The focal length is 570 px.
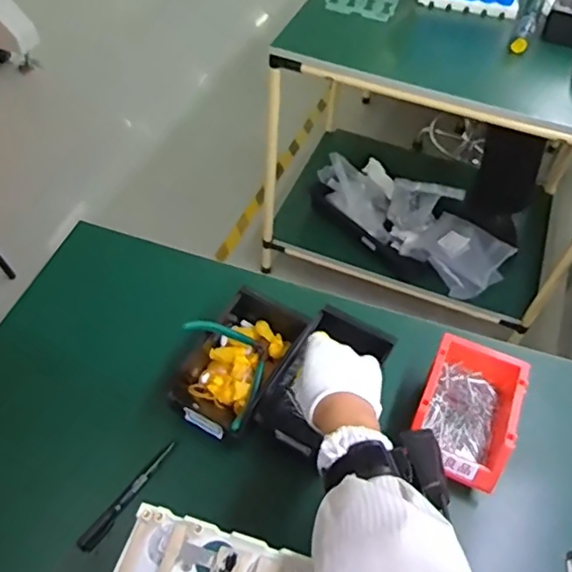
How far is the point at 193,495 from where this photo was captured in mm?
678

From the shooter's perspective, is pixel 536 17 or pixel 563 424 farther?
pixel 536 17

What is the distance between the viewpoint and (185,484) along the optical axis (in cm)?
68.3

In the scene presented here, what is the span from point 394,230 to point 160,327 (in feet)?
3.702

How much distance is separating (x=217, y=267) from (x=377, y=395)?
397 mm

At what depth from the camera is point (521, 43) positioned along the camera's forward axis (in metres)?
1.358

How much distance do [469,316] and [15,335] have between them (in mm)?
1396

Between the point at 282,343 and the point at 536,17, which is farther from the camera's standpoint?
the point at 536,17

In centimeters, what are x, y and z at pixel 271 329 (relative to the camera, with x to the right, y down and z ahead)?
(-1.9, 5.8, 76.8)

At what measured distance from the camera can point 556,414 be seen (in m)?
0.811

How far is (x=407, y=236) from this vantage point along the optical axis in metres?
1.843

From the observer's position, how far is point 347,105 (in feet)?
9.035

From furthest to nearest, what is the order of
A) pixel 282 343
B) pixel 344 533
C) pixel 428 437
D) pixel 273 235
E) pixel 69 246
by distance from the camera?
pixel 273 235
pixel 69 246
pixel 282 343
pixel 428 437
pixel 344 533

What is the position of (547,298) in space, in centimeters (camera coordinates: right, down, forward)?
(74.2, 3.6, 163.4)

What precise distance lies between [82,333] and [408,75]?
1.019 m

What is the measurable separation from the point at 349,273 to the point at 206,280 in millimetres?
1015

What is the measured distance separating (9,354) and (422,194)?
1.289m

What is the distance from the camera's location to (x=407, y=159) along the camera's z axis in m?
2.199

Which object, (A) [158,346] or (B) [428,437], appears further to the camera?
(A) [158,346]

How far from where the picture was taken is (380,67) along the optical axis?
1.438m

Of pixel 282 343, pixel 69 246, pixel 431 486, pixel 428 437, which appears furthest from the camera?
pixel 69 246

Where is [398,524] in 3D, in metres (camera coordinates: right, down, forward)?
(0.081, 0.172, 0.416)

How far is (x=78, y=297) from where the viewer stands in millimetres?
865
